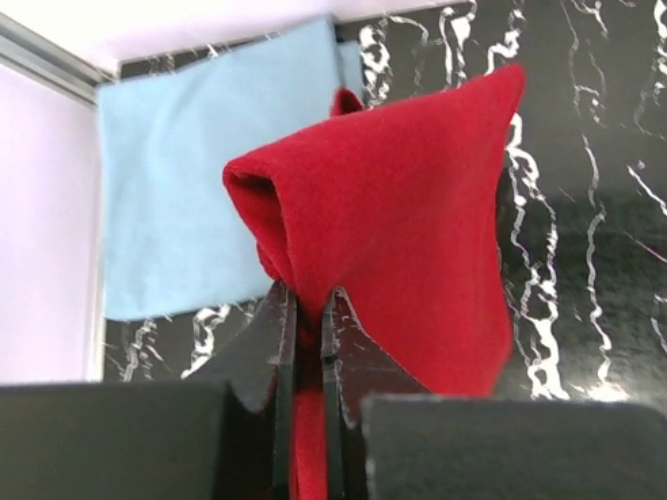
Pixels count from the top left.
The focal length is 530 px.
Camera distance of the surface at x=155, y=340? In centimeters, please. Digits only. Answer: 49.2
How far away from the viewer does the surface at x=204, y=130 sit? In centimeters, please. Digits only. Answer: 47.7
The surface at x=204, y=130 and the surface at x=79, y=53: distance? In centimeters, please. Digits only. Answer: 16.7
The surface at x=193, y=308 — depth? In centimeters, please. Digits only. Answer: 46.6
Estimate depth: the surface at x=205, y=241. In centimeters, please. Digits only. Answer: 46.5
Camera distance of the surface at x=79, y=53? In centimeters, please. Digits only. Answer: 51.4
Looking at this photo, what's the depth of the surface at x=49, y=371? In centimeters, please. Digits only. Answer: 50.9
Checking: how far is the surface at x=49, y=371 from the surface at x=189, y=264? In centimeters, please. Digits only. Answer: 18.7
